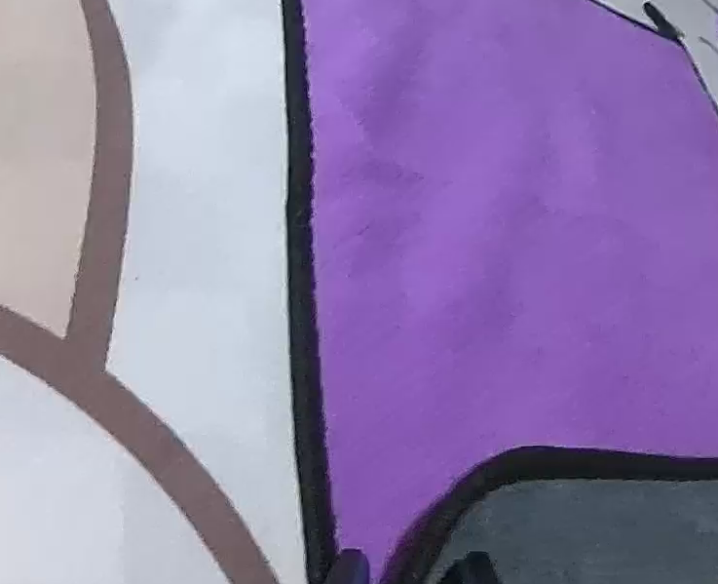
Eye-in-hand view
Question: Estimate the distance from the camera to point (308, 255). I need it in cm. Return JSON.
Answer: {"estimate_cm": 20}

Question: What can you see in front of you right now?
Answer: I can see a large purple area, a white area with brown curved bands, a beige patch, a dark grey shape with a rounded corner, thick black lines, and dark gripper tips.

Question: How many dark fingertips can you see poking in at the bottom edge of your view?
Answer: I can see two dark fingertips at the bottom edge.

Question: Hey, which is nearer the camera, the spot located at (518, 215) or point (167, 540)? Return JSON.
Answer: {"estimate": "point (167, 540)"}

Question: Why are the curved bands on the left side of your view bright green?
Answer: The curved bands on the left aren't bright green; they are brown.

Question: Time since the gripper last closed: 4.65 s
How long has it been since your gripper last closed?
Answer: It has been 4.65 s since my gripper last closed.

